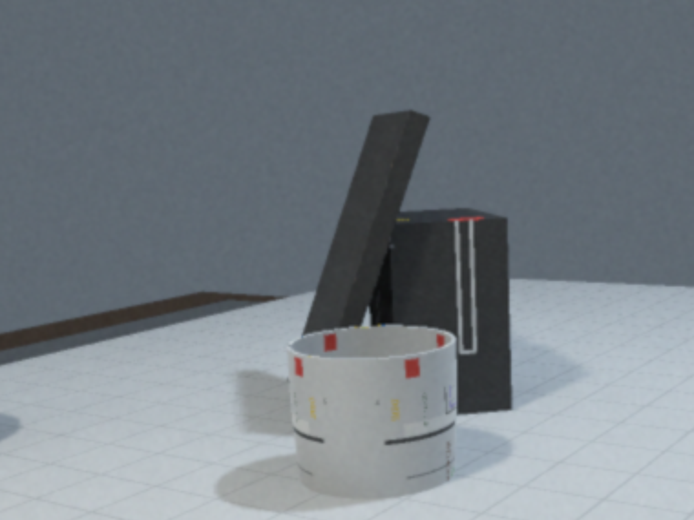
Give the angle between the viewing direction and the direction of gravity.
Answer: 83°
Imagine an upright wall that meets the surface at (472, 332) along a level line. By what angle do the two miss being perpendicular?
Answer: 90°
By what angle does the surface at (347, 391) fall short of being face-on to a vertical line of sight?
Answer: 89°
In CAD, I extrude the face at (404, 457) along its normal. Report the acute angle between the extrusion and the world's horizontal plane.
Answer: 3°
